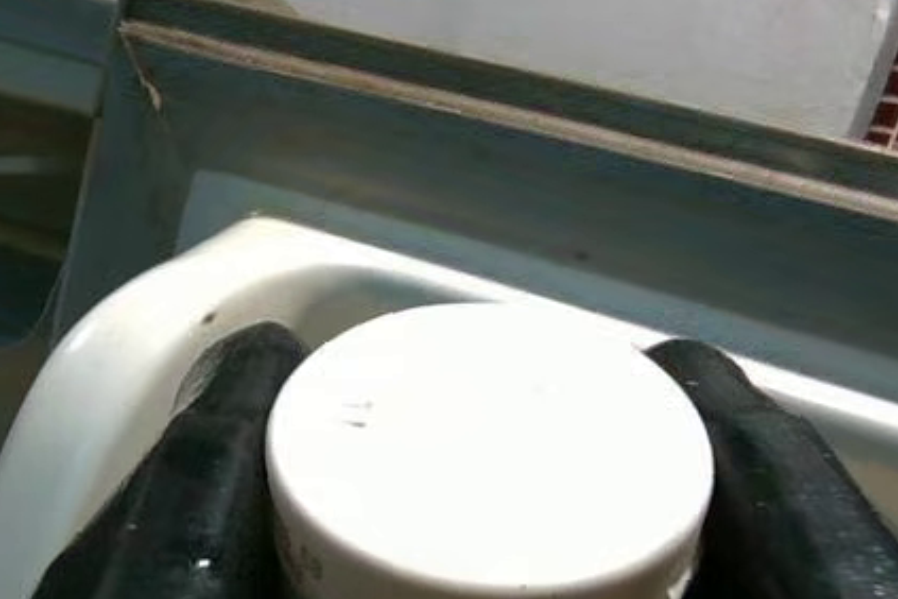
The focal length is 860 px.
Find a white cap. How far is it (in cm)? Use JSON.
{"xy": [493, 474], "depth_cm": 6.8}
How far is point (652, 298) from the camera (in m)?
0.164
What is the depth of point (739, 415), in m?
0.076
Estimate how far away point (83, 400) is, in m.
0.086
